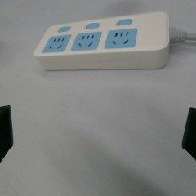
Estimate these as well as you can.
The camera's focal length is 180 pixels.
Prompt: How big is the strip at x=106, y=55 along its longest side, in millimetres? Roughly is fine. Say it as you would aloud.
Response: one hundred eighty-three millimetres

